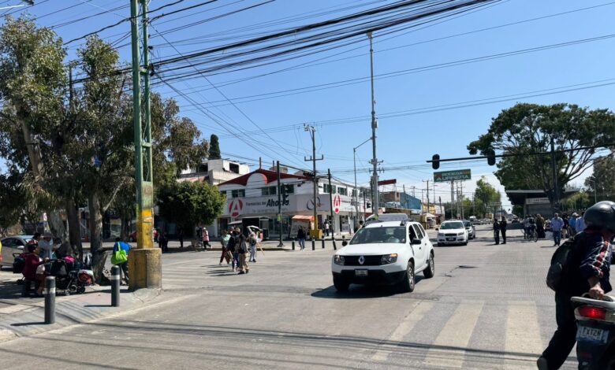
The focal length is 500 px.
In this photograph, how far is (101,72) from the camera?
14.3 m

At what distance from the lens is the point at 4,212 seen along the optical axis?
48.5ft

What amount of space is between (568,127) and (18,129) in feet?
120

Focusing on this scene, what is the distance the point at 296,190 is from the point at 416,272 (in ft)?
129

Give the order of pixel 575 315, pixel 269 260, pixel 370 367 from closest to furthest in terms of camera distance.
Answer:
pixel 575 315
pixel 370 367
pixel 269 260

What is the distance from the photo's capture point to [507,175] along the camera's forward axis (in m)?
50.5

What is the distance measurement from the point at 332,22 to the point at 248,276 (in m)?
8.82

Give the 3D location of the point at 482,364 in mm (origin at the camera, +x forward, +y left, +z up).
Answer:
(5887, -2067, -2123)

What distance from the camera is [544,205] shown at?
225 feet

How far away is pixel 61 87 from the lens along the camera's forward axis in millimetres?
13898

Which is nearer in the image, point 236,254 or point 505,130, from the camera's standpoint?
point 236,254

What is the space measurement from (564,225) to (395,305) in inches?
984

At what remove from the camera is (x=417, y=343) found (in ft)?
22.6

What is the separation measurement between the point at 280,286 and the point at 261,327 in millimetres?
4965

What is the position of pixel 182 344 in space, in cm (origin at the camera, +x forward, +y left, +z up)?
(736, 185, -236)

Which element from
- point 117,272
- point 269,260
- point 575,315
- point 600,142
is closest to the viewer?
point 575,315

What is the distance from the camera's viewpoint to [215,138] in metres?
77.0

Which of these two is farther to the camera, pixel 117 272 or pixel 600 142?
pixel 600 142

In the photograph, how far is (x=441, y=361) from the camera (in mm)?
6023

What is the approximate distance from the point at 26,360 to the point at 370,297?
6.61 metres

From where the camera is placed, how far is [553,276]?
4559 mm

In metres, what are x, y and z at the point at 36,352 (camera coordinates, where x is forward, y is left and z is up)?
(7.34, 3.99, -2.47)

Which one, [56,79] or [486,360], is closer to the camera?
[486,360]
